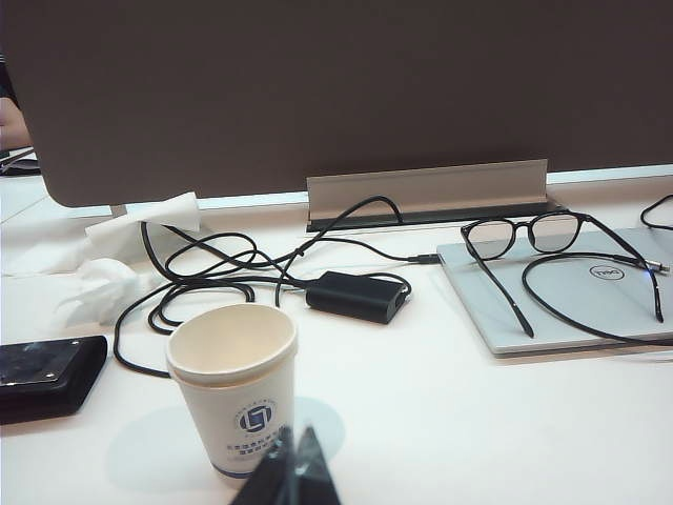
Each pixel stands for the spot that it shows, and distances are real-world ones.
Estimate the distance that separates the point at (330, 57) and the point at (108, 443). 0.573 metres
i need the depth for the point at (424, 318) 0.457 metres
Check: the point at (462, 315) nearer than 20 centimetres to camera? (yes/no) no
